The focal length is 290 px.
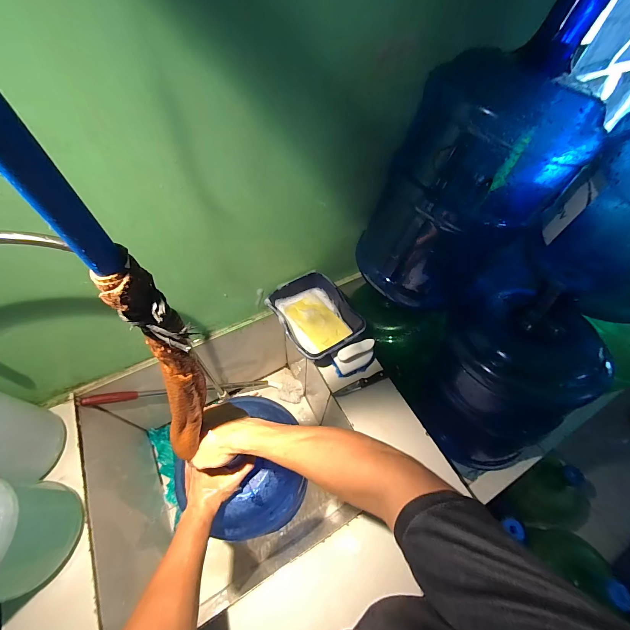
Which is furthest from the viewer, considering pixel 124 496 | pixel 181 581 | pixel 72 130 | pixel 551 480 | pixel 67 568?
pixel 551 480

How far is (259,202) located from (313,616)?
683 millimetres

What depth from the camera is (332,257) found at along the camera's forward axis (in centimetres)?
72.3

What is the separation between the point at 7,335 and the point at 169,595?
1.586 feet

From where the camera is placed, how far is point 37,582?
0.44m

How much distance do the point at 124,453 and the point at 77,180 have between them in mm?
752

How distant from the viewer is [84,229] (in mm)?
159

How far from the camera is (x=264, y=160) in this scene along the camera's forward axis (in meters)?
0.47

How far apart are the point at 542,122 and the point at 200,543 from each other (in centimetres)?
76.7

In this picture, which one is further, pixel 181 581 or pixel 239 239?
pixel 239 239

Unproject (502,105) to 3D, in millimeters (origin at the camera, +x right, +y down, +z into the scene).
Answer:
(266, -298, 413)

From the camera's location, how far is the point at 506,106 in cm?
41.5

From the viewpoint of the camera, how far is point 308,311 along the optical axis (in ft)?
2.31

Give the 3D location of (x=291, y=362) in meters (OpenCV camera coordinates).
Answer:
(-0.086, 0.169, 1.045)

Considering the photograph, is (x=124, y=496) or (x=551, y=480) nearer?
(x=124, y=496)

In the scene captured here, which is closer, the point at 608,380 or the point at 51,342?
the point at 608,380

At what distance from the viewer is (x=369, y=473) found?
321mm

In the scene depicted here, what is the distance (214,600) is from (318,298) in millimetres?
781

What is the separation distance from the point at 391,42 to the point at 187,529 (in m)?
0.75

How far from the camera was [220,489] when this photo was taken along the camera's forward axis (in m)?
0.47

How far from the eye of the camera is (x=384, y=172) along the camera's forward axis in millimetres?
544

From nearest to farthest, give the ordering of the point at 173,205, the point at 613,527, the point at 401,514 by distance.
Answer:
the point at 401,514 → the point at 173,205 → the point at 613,527

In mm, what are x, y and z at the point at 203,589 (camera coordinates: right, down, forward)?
(-272, 670, 711)
